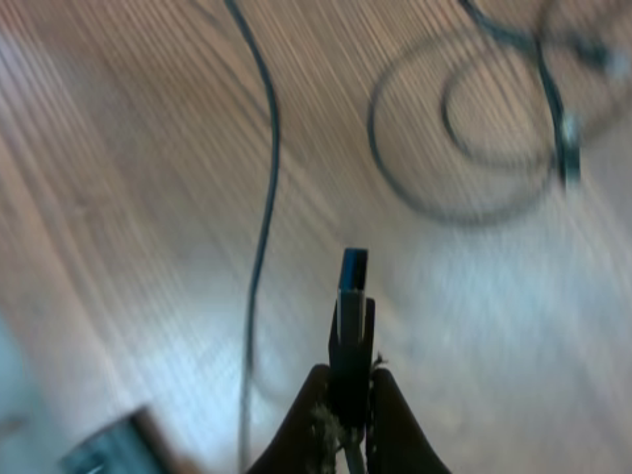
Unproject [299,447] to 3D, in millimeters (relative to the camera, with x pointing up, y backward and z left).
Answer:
(-30, -61, 2)

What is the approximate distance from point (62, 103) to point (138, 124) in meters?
0.062

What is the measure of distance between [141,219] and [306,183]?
0.125m

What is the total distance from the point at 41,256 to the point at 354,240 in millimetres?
238

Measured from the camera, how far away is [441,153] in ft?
0.941

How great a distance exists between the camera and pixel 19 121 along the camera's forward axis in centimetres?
34.1

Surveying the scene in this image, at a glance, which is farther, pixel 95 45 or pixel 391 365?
pixel 95 45

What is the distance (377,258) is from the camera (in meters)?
0.297

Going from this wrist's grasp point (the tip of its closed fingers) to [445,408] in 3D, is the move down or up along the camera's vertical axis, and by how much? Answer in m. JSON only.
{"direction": "down", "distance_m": 0.088}

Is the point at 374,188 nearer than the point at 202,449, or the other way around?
the point at 374,188

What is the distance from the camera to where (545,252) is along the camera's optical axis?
27.7 cm

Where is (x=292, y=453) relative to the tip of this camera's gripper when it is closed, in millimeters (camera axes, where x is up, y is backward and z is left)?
(4, 36, 12)

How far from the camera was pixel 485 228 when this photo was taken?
0.283 m

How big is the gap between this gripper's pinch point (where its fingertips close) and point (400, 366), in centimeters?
21.7

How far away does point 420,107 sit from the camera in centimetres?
28.8

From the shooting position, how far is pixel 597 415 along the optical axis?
0.275m

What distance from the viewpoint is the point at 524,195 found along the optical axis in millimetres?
278

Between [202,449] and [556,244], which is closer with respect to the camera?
[556,244]

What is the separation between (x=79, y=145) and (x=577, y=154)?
13.97 inches

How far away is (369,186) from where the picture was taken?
0.973ft

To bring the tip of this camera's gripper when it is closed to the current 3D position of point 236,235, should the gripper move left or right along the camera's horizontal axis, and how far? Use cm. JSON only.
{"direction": "left", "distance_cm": 6.5}

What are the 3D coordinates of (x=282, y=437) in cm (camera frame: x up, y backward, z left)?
(-3.0, -6.4, 0.5)

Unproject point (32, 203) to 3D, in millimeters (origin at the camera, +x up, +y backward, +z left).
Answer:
(25, -341, 212)

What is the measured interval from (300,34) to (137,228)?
0.183 meters

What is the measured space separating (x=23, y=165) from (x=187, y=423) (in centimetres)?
22.9
